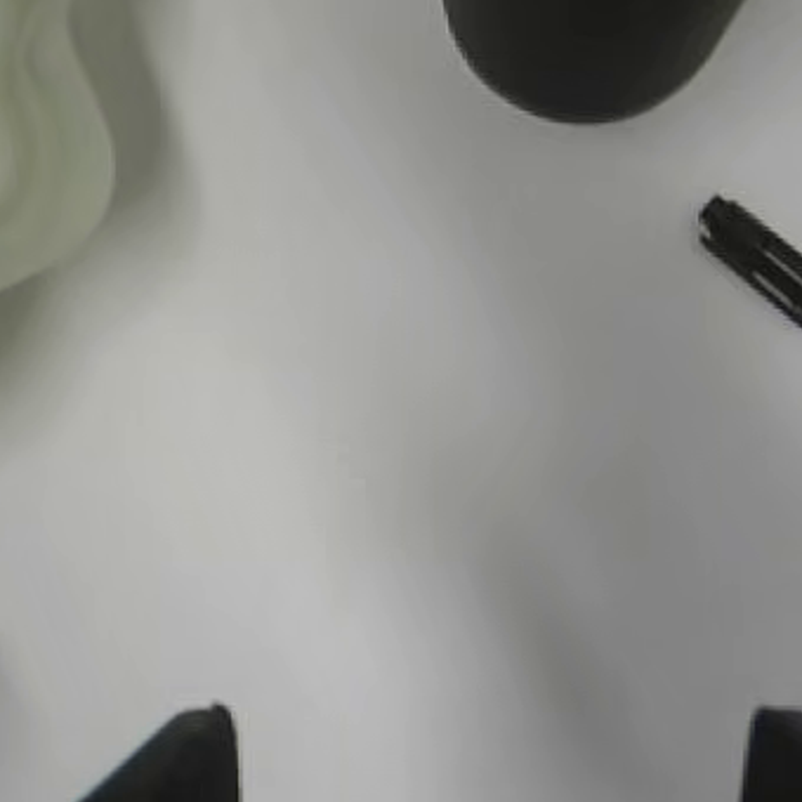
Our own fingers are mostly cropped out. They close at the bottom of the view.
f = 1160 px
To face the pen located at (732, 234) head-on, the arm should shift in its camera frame up.
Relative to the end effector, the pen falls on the right.
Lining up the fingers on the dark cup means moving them 2 centimeters right and 7 centimeters up.
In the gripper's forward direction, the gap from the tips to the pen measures 20 centimeters.
